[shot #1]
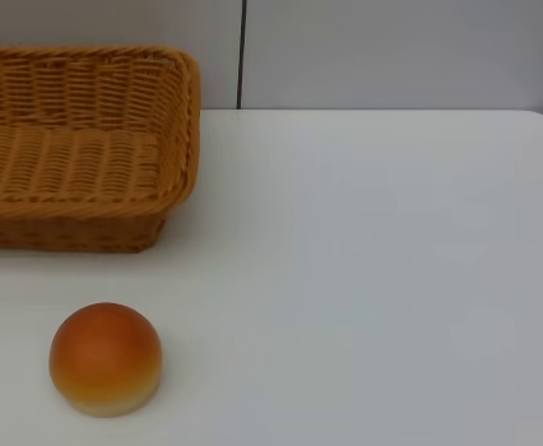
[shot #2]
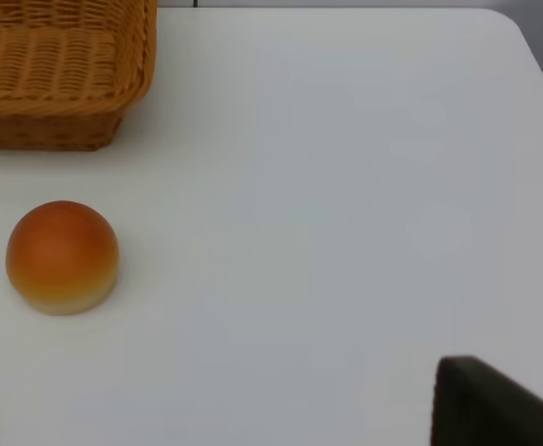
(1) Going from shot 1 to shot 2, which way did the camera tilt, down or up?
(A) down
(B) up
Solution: A
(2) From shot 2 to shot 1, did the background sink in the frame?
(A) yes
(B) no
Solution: A
